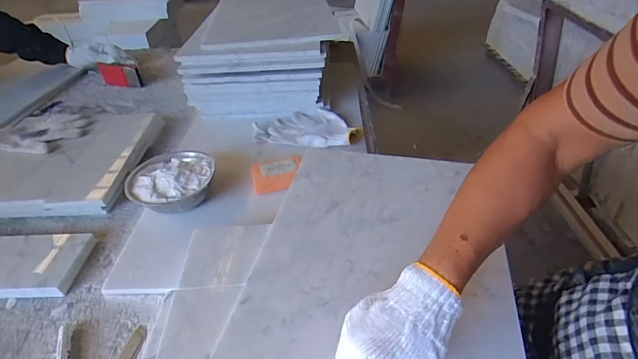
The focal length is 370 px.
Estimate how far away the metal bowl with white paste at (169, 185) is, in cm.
63.4
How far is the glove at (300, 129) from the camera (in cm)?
80.4
